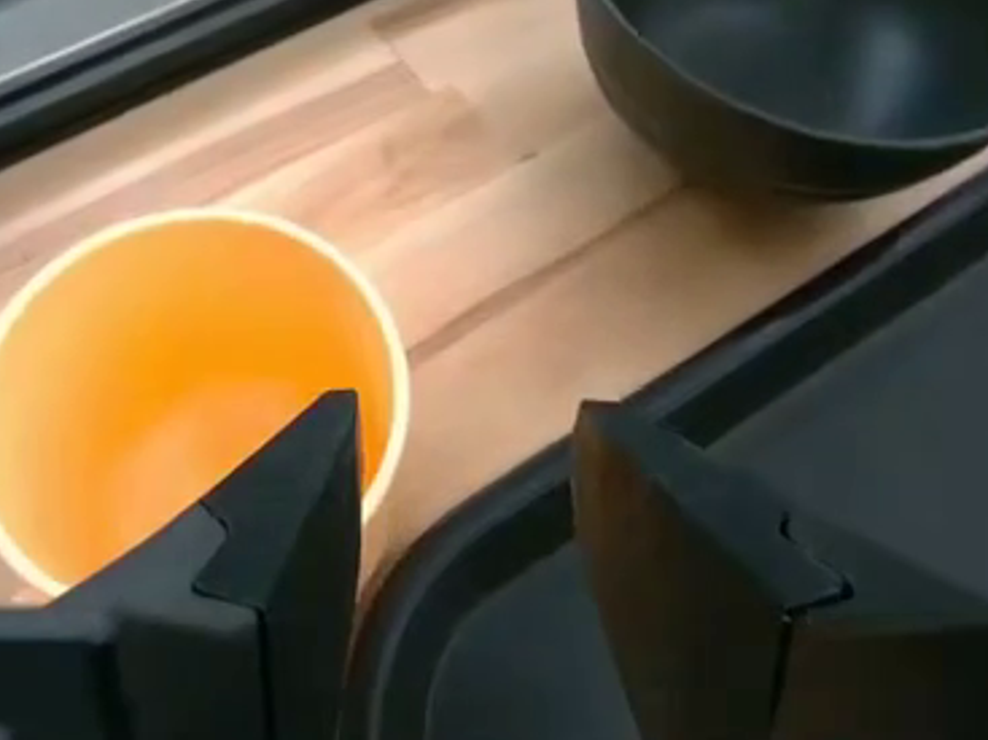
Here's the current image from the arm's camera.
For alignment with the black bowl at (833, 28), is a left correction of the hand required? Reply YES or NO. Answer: NO.
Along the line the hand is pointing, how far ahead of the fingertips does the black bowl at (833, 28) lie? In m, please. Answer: The black bowl at (833, 28) is 0.250 m ahead.
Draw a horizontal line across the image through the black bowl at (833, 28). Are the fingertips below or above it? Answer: The fingertips appear below the black bowl at (833, 28) in the image.
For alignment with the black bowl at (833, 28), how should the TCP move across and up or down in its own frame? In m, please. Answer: Go 0.160 m to the right and 0.032 m up.
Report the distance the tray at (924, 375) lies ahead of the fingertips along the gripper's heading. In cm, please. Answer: That'd be 16.8 cm.
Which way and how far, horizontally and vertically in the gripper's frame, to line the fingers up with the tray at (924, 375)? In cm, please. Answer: To line the gripper up with the tray at (924, 375) in its own frame, it should move 17.0 cm to the right and 7.6 cm down.
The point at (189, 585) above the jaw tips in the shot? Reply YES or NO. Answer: NO.
